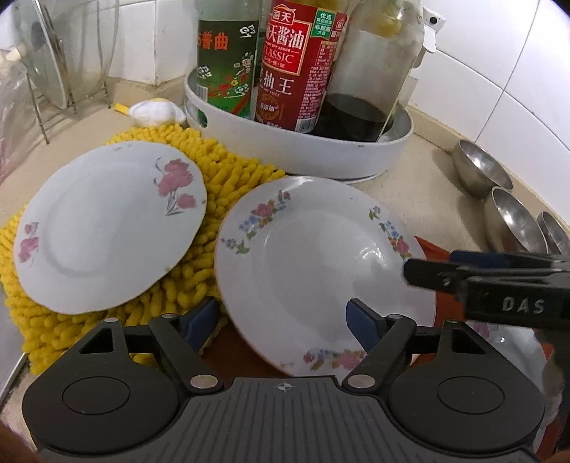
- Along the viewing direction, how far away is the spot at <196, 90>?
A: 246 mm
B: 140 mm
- A
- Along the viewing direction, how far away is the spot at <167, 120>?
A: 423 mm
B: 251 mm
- B
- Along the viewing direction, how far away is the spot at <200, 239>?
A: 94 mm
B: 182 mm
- B
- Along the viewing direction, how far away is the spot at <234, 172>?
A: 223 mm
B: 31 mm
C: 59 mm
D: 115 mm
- A
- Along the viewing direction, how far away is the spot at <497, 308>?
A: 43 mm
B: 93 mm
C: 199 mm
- B
